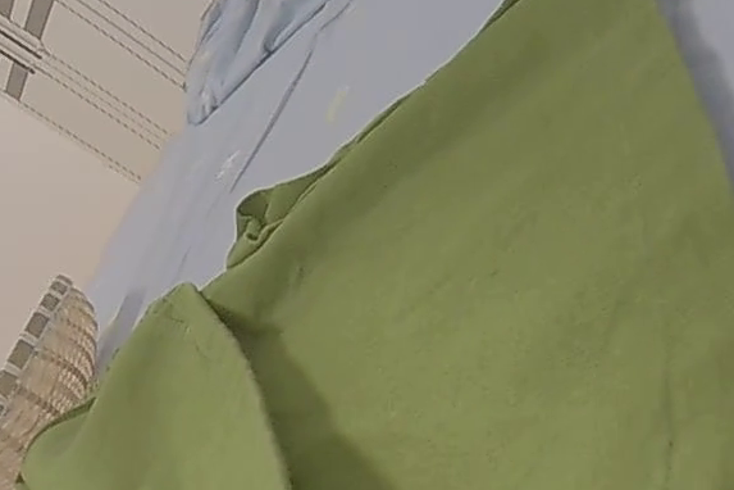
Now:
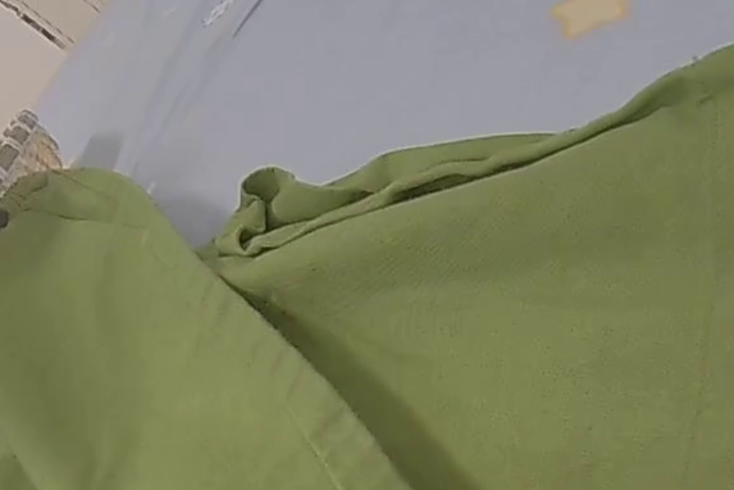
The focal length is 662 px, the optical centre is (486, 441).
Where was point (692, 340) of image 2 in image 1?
out of view
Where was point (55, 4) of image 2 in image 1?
[127, 151]
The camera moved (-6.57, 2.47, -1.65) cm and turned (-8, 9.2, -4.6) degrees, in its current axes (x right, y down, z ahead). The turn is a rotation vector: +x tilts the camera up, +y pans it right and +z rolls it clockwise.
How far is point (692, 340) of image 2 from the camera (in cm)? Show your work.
In image 1: out of view, so can't triangulate
Depth by eye: about 14.2 cm
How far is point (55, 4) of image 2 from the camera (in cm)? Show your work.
In image 1: (127, 151)
Lens distortion: too large to triangulate
Depth by eye: about 166.4 cm
